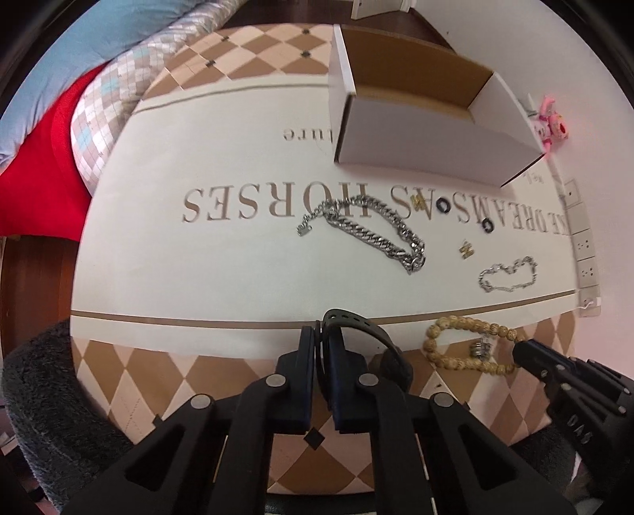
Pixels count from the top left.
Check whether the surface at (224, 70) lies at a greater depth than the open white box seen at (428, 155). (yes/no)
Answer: Yes.
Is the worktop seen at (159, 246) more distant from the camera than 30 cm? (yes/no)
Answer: No.
